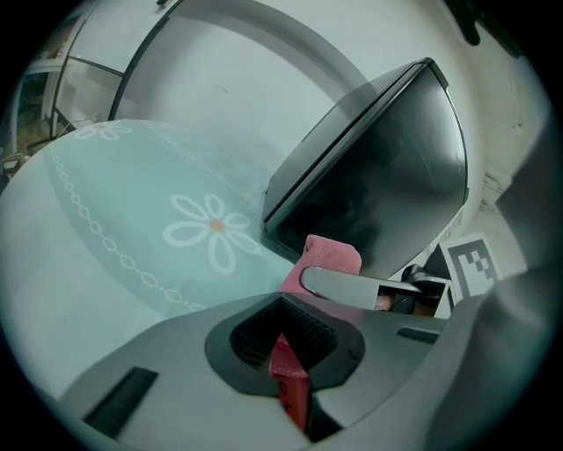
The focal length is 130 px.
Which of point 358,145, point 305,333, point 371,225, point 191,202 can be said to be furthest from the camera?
point 371,225

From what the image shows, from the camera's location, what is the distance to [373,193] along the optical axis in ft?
0.58

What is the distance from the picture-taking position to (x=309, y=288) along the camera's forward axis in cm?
11.7

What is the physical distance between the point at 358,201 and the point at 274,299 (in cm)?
17.8

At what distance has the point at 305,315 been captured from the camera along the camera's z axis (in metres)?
0.07

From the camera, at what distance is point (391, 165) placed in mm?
153

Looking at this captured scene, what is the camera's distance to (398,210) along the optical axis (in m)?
0.19

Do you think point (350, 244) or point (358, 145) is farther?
point (350, 244)

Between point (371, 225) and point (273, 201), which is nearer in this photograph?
point (371, 225)

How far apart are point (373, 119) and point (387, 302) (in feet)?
0.69

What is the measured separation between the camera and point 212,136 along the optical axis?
0.58m

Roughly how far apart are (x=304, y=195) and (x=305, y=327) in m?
0.15

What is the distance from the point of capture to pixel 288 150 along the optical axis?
662 mm

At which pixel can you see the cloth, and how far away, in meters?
(333, 255), 0.130 meters

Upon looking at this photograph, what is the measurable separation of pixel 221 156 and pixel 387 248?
0.57 metres

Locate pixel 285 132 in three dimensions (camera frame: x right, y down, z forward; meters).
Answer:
(0.021, -0.494, 0.614)

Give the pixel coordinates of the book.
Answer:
(294, 401)

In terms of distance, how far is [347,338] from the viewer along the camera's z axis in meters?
0.04

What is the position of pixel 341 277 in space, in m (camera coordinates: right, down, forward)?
(0.050, 0.043, 0.101)
